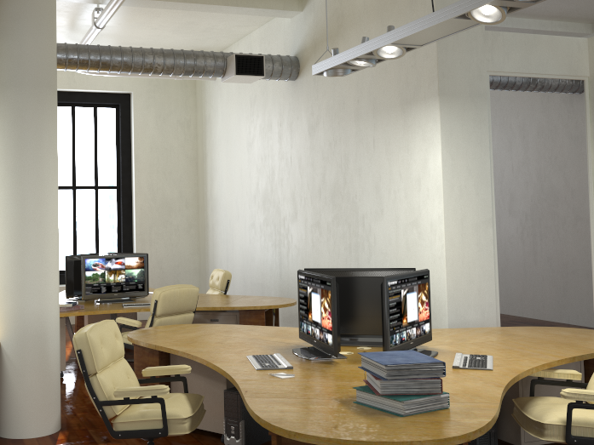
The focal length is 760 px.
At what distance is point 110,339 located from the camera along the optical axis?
478 cm

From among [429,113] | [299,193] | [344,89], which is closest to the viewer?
[429,113]

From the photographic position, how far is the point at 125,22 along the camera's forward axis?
1009cm

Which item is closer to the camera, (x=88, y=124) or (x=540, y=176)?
(x=540, y=176)

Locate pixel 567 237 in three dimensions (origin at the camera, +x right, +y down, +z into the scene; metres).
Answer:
(4.05, 0.22, 12.17)

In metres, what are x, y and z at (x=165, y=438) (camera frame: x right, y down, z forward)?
(-1.01, 1.66, 5.81)

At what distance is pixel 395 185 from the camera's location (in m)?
7.79

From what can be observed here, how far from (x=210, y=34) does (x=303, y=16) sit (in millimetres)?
2041

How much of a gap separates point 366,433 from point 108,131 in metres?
18.6

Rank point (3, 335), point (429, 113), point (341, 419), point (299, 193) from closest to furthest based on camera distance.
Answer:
point (341, 419), point (3, 335), point (429, 113), point (299, 193)

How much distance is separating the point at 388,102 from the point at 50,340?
412 centimetres

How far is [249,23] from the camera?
1050 centimetres

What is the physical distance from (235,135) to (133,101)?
91.7 inches

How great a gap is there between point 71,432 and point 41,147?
229cm

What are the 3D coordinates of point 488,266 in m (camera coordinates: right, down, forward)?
(1.75, 0.40, 7.33)

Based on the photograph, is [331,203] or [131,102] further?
[131,102]

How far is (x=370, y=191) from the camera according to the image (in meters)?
8.22

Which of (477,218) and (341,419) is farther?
(477,218)

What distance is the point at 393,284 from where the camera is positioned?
195 inches

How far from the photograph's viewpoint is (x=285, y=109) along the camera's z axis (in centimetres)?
1004

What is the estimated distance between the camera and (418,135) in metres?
7.41

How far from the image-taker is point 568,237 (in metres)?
12.1

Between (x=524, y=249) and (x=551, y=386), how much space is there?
763 centimetres
